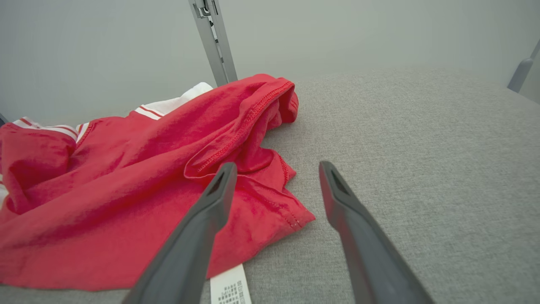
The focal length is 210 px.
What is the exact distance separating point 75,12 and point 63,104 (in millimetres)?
375

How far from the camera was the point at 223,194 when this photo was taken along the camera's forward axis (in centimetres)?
8.6

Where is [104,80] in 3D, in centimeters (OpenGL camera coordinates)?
(-58.3, 24.7, -71.5)

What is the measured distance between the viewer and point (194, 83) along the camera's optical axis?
2.343ft

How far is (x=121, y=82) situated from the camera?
71.7 cm

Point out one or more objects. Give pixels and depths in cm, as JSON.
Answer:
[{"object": "grey metal post", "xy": [213, 38], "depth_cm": 62.5}, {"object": "garment", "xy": [127, 177], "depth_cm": 18.1}]

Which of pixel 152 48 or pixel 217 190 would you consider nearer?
pixel 217 190

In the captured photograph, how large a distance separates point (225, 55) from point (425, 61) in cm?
63.2

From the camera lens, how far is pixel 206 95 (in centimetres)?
21.9

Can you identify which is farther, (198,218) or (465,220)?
(465,220)

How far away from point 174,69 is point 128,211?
0.630 metres

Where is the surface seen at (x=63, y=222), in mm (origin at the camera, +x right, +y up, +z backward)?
(-171, -59, -165)

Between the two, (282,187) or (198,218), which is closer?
(198,218)

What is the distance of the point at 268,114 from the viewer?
190 mm

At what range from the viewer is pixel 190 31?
2.010ft

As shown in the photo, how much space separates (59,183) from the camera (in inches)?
8.54

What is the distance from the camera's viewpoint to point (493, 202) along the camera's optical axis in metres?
0.152

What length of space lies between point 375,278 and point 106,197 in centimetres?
20.4
